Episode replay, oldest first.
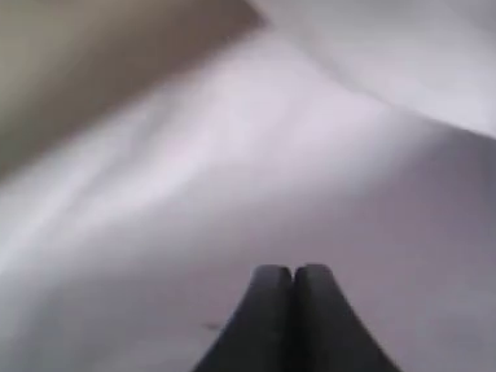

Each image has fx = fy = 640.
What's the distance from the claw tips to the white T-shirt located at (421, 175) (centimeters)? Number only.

6.6

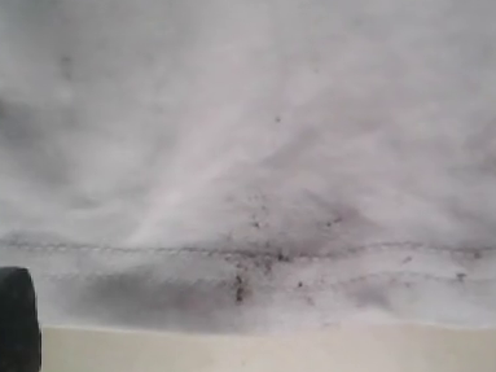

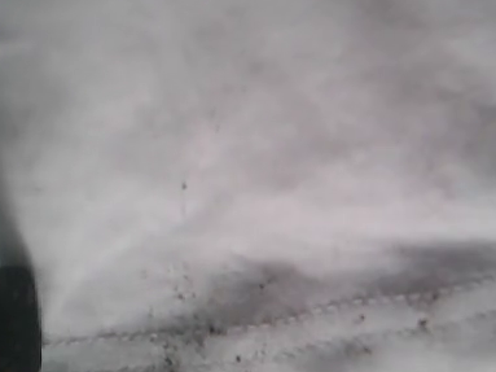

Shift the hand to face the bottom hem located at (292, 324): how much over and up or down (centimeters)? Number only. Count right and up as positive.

(0.1, -0.4)

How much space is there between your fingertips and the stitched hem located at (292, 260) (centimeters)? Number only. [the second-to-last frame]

2.2

